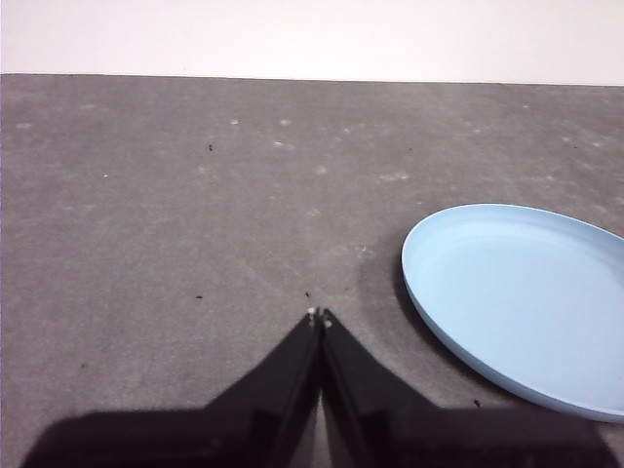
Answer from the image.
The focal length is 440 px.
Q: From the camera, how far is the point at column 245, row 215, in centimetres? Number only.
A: 38.1
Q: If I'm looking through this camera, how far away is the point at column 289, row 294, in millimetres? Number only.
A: 304
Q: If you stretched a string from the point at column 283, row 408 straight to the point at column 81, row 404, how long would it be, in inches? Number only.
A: 7.6
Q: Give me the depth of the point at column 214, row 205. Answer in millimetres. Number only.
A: 392
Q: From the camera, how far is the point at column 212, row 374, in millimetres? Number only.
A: 245
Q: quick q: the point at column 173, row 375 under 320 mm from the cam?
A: yes
